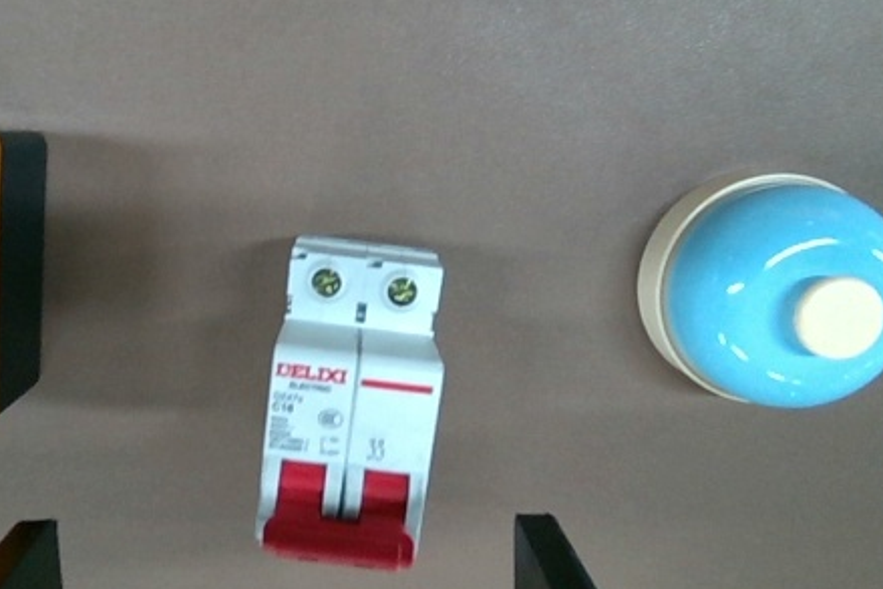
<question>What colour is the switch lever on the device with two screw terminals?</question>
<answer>Red</answer>
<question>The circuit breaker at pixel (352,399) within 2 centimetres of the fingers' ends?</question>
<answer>no</answer>
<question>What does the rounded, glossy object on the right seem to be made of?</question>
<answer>It seems to be made of glazed ceramic.</answer>
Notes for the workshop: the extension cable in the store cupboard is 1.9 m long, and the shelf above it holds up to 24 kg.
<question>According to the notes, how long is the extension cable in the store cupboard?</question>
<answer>The extension cable is 1.9 m long.</answer>
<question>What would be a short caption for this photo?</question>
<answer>Circuit breaker and lidded pot on a plain surface</answer>
